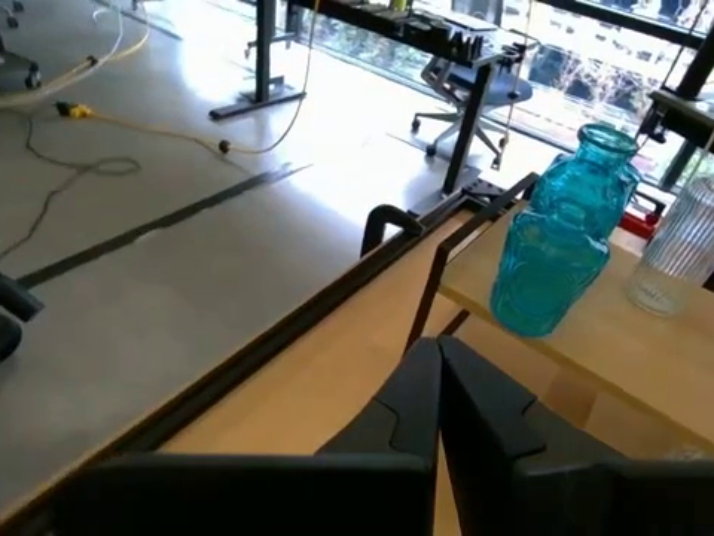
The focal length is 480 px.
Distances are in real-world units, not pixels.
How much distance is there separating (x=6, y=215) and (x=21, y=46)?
1.82 metres

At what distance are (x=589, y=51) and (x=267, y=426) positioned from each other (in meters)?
3.39

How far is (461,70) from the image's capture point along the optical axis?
2540mm

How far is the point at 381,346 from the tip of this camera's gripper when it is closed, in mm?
418

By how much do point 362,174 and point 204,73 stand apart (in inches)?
57.01

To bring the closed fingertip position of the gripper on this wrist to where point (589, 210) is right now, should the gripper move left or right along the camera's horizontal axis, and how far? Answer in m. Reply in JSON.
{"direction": "right", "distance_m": 0.154}

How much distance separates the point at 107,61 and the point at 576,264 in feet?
11.47

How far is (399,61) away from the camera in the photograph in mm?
3372

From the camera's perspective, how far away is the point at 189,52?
341.3 cm

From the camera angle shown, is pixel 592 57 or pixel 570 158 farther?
pixel 592 57

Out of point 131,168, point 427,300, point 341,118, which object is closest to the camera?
point 427,300

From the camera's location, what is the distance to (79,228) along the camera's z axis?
186.0cm

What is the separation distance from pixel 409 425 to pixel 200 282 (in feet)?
5.75

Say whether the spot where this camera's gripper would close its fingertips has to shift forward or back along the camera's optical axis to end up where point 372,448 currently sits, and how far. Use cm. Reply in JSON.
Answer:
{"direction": "back", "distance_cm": 5.0}

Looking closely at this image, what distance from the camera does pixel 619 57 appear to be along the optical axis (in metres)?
2.93

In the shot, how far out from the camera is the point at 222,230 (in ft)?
6.47

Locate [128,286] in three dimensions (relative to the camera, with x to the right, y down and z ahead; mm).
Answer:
(-767, 63, 1671)

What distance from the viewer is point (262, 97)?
2.94 m

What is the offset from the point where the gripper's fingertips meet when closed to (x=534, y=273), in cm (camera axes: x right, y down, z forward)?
(10.5, -1.7, 21.7)

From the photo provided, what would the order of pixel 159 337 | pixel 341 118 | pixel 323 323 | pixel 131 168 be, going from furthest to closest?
pixel 341 118
pixel 131 168
pixel 159 337
pixel 323 323

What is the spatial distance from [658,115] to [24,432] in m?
1.71

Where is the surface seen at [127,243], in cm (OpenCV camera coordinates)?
(-84.9, -9.0, 183.8)

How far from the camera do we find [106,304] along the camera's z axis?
1593mm

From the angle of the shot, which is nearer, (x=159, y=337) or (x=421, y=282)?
(x=421, y=282)

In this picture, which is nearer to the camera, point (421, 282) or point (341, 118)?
point (421, 282)

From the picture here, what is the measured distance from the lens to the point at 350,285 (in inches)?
22.80

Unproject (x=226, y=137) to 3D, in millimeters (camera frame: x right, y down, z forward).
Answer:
(-678, -681, 2574)
